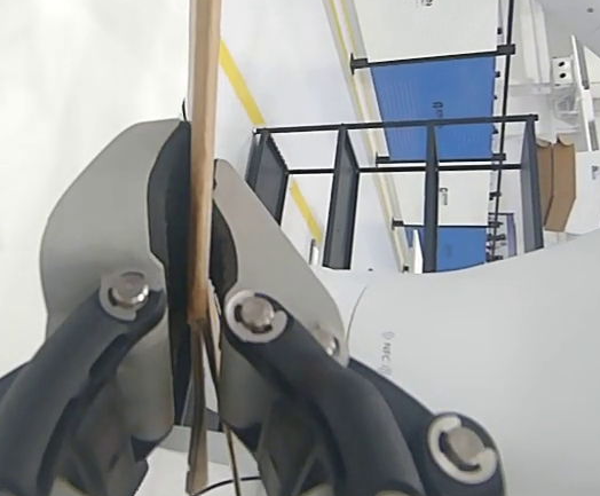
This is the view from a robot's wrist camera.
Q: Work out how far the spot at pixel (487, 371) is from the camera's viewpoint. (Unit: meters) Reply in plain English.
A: The spot at pixel (487, 371) has a depth from the camera of 0.479 m.
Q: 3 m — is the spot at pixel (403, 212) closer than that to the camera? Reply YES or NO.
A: NO.
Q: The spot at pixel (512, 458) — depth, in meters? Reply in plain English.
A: Measured from the camera, the spot at pixel (512, 458) is 0.463 m away.
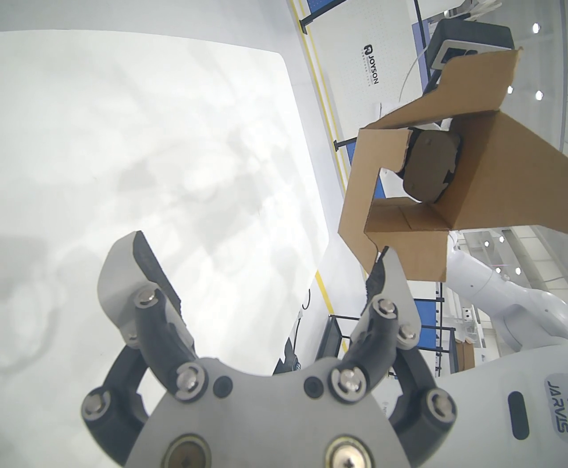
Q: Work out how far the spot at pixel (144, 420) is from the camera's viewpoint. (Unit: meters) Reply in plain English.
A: The spot at pixel (144, 420) has a depth from the camera of 0.064 m.
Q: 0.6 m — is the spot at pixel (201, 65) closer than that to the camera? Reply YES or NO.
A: YES.
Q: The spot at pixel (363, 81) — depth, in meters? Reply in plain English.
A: Measured from the camera, the spot at pixel (363, 81) is 2.301 m away.
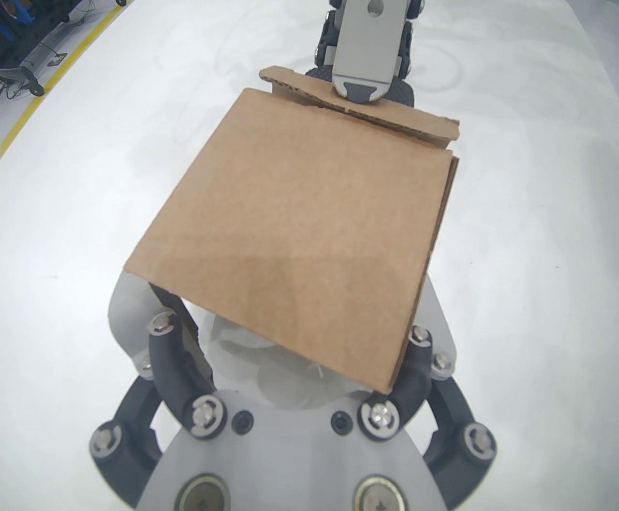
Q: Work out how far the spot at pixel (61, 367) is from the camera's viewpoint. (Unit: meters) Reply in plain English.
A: The spot at pixel (61, 367) has a depth from the camera of 0.133 m.
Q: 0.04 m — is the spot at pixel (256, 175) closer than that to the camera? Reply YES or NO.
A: NO.
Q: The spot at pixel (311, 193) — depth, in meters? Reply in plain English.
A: Measured from the camera, the spot at pixel (311, 193) is 0.075 m away.
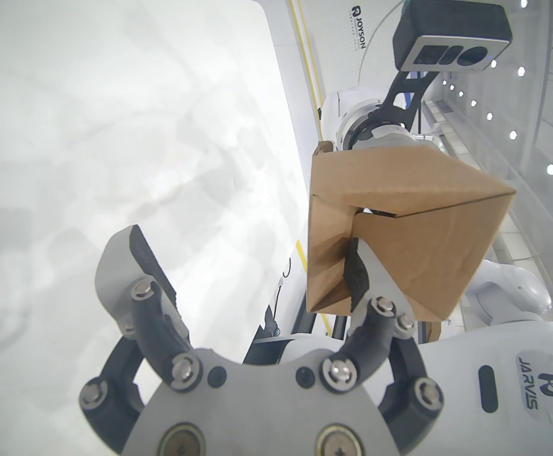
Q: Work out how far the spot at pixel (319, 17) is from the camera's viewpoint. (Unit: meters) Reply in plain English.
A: The spot at pixel (319, 17) has a depth from the camera of 2.069 m.
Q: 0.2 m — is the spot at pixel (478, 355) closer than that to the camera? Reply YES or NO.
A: NO.
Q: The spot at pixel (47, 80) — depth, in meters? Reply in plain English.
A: Measured from the camera, the spot at pixel (47, 80) is 0.159 m away.
